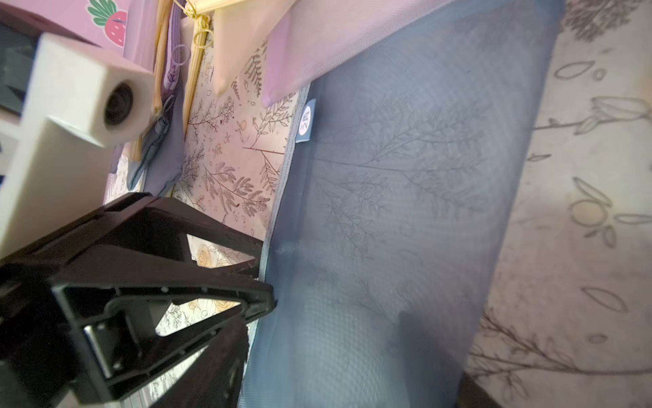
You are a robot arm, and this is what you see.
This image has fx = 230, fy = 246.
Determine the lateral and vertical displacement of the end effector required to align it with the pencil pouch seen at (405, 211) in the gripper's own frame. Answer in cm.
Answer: right 3.8, up 3.7
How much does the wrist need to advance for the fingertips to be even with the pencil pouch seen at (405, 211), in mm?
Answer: 30
